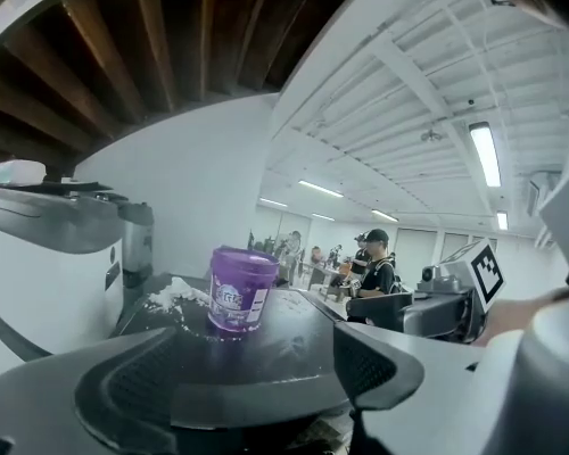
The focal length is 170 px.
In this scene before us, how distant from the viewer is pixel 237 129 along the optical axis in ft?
4.706

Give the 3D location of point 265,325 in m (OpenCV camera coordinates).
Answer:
(-0.043, 0.252, 0.394)

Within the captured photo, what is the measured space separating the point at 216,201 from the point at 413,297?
143.8 centimetres

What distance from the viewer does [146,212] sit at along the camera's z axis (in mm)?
891

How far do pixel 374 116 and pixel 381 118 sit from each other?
86 mm

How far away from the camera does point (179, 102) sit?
1.122m

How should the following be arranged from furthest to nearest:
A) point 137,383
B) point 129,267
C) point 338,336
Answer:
point 129,267 → point 338,336 → point 137,383

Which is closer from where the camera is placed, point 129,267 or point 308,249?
point 129,267

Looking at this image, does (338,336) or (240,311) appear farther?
(240,311)

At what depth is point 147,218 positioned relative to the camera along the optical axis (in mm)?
893

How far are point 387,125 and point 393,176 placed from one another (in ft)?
5.167

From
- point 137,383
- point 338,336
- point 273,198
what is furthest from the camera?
point 273,198

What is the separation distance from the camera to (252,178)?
154.7 cm

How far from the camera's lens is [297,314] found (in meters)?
0.505

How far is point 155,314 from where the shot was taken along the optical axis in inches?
11.23

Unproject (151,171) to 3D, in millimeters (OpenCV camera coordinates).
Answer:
(-1036, -483, 1106)

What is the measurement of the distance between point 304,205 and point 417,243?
3905mm

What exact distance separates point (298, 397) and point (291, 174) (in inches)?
165.46

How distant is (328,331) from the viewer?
0.434m

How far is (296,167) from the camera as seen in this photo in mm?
3675

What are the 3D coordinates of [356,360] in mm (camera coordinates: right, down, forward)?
(34, 57, 61)

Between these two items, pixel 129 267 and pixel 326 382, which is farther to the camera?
pixel 129 267

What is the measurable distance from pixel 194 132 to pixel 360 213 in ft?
16.379
